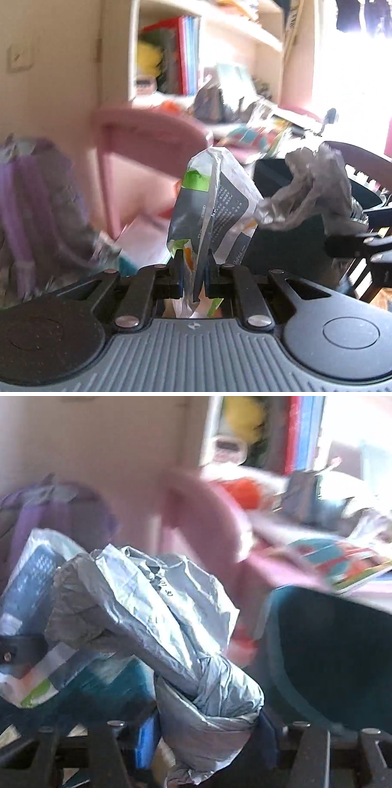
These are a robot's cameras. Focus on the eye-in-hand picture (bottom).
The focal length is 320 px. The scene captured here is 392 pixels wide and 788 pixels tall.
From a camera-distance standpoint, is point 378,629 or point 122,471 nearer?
point 378,629

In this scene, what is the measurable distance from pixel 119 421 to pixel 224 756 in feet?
2.748

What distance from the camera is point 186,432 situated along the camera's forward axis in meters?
0.764

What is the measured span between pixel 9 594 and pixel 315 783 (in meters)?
0.184

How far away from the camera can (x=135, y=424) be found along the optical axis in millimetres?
758

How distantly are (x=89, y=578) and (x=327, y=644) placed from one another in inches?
14.22

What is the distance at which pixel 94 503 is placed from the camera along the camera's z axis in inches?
29.64

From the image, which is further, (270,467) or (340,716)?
(270,467)

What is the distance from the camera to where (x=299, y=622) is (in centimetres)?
38.6

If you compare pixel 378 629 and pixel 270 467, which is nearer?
pixel 378 629

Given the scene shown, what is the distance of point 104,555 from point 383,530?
57.0cm

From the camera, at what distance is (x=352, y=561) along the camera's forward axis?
1.447 ft

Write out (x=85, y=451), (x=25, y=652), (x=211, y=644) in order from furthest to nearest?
1. (x=85, y=451)
2. (x=25, y=652)
3. (x=211, y=644)

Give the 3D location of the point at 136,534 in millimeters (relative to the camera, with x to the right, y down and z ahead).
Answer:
(-170, -166, 905)

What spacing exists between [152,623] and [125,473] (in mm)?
794

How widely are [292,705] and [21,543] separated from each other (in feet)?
2.320

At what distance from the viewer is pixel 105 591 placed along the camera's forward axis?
0.371 feet

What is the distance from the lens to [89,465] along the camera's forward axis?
2.553ft

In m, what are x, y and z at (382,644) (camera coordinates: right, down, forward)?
(0.249, 0.065, 0.376)

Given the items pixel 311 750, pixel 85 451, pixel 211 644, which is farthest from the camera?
pixel 85 451

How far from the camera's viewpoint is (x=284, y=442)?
667 mm

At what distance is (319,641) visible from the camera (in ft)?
1.299

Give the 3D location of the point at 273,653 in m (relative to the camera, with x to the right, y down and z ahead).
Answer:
(0.062, 0.048, 0.248)
